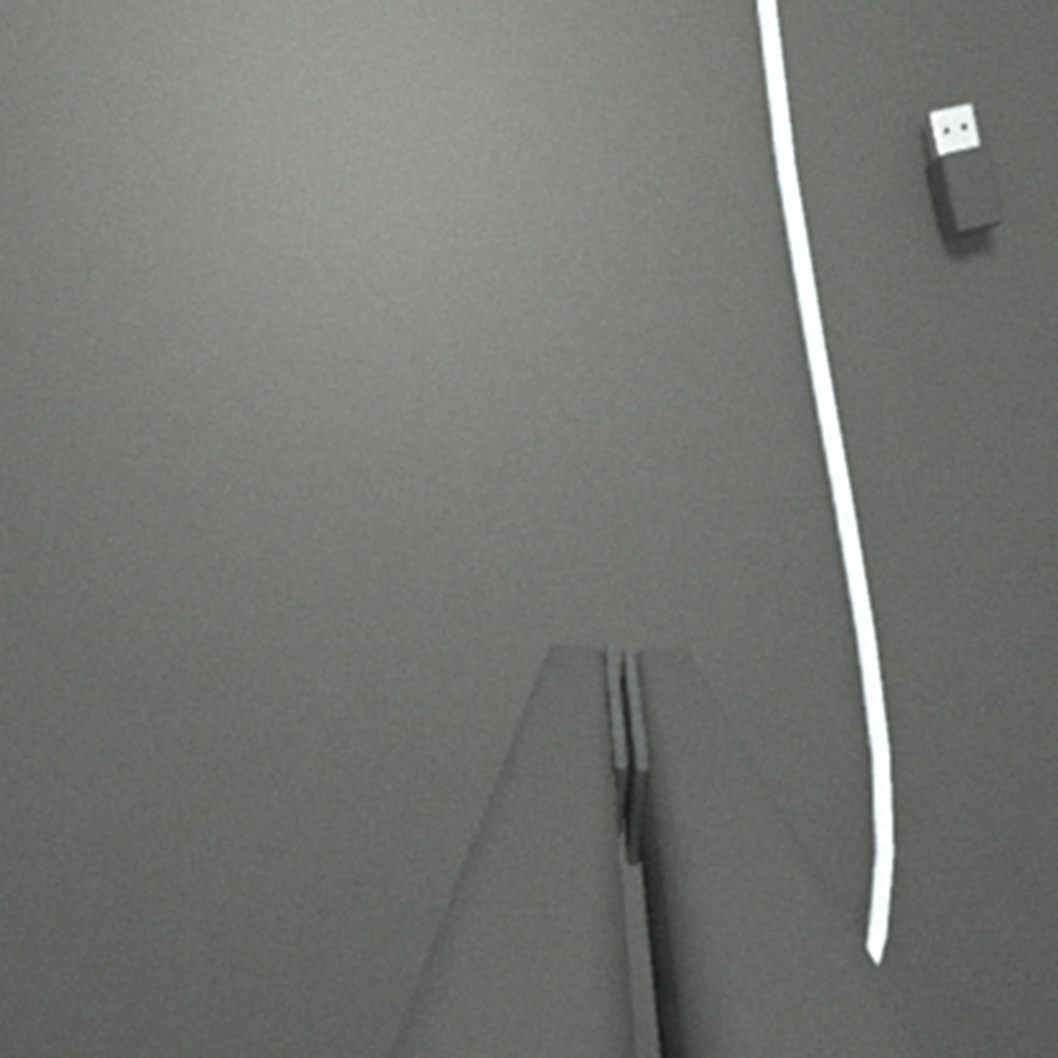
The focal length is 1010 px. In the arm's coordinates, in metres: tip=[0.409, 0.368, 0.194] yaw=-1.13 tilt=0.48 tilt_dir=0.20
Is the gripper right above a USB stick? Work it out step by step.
USB stick: pixel (961, 175)
Where the gripper would land: (506, 620)
Offset right in the image ≈ 0.118 m
Offset up in the image ≈ 0.124 m
Image right, in the arm's axes = (cos(yaw), sin(yaw)) = (cos(-1.13), sin(-1.13)) = (0.427, -0.904)
Image up, in the arm's axes = (-sin(yaw), cos(yaw)) = (0.904, 0.427)
Move = offset right × image right + offset up × image up = 0.118 × (0.427, -0.904) + 0.124 × (0.904, 0.427) = (0.162, -0.054) m
Goal = tip + move = (0.409, 0.368) + (0.162, -0.054) = (0.571, 0.314) m
Distance to move = √(0.162² + (-0.054)²) = 0.171 m
Lined up (within 0.02 m)? 0.171 ≥ 0.02, so no
